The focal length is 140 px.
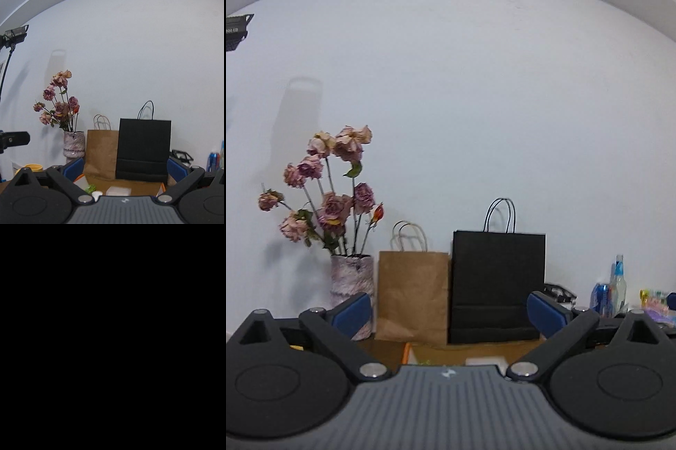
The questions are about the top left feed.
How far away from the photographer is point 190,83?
667 mm

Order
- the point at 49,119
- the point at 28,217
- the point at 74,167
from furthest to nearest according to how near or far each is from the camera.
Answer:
the point at 49,119
the point at 74,167
the point at 28,217

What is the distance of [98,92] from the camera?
84.4 cm

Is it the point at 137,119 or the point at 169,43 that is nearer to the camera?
the point at 137,119

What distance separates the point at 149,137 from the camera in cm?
60.3

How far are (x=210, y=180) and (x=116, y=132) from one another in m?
0.650

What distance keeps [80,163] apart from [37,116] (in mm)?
1076

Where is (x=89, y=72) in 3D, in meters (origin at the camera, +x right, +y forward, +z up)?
(-0.157, 0.889, 0.268)

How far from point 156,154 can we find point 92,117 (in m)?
0.440

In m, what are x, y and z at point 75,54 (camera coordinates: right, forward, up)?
(-0.287, 0.961, 0.445)

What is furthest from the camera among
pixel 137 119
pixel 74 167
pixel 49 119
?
pixel 49 119

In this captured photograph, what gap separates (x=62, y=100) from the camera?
3.018 ft

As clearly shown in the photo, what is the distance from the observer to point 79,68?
926mm

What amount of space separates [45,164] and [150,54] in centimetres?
109.3

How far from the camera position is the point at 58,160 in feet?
2.914

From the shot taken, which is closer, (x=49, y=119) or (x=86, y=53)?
(x=49, y=119)

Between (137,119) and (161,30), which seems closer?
(137,119)

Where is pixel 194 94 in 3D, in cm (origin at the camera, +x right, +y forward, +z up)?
(45.4, 65.2, 11.1)

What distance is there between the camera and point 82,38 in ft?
3.178

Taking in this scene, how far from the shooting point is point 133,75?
782 mm

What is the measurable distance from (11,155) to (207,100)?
176.4 cm

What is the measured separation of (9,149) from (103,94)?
4.000 feet

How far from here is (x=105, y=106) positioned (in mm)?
814
